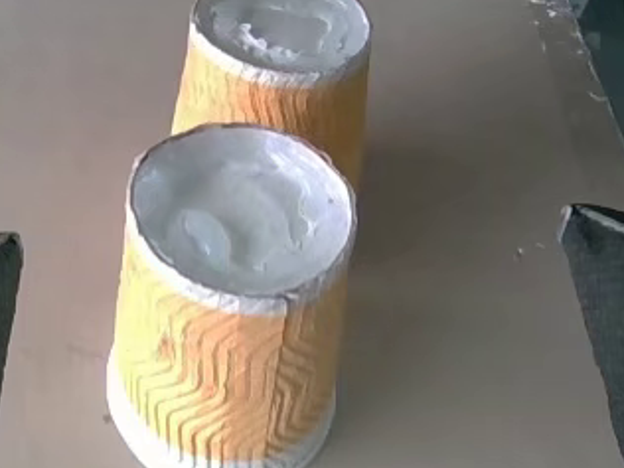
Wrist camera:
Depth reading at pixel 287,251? Measured from the camera, pixel 287,251 is 17.1 cm away.
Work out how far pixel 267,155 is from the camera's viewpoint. The range from the camera to pixel 267,155 is 18.7 cm.
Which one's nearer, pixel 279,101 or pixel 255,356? When pixel 279,101 and pixel 255,356 are compared by distance to the camera, the closer is pixel 255,356.
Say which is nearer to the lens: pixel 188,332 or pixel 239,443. Comparing how far pixel 188,332 and pixel 239,443 are from the camera, the nearer is pixel 188,332.
